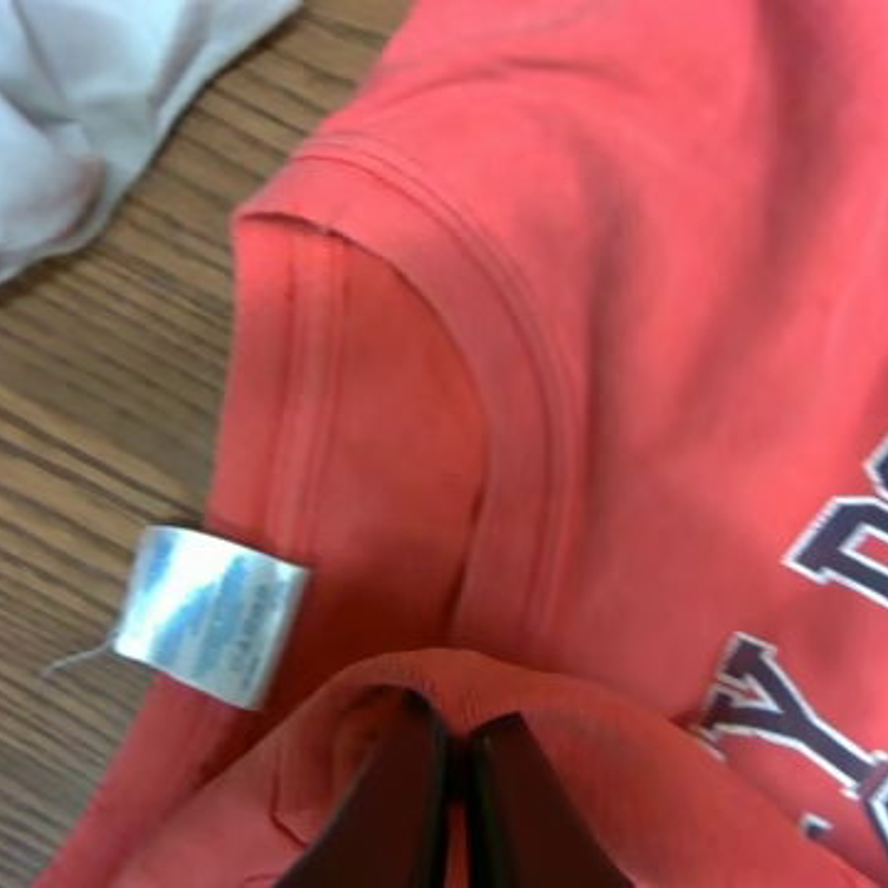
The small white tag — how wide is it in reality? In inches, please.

approx. 1.4 in

